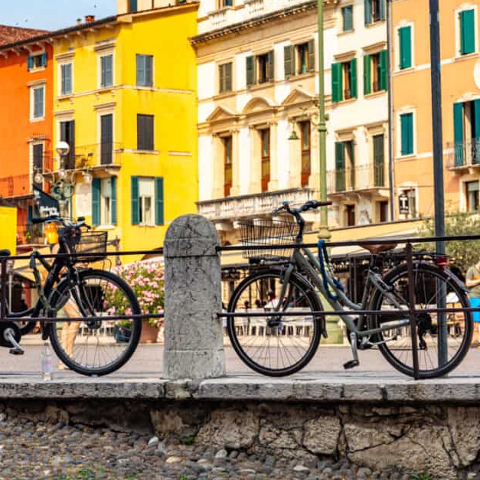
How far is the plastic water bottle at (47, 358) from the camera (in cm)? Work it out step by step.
Endpoints: (46, 341), (48, 381)
Actual size ≈ 30.3 cm
Size in the image = √((48 - 46)² + (381 - 341)²) = 40 px
Focal length ≈ 1520 px
Depth = focal length × actual size / size in the image = 1520 × 30.3 / 40 = 1151.4 cm
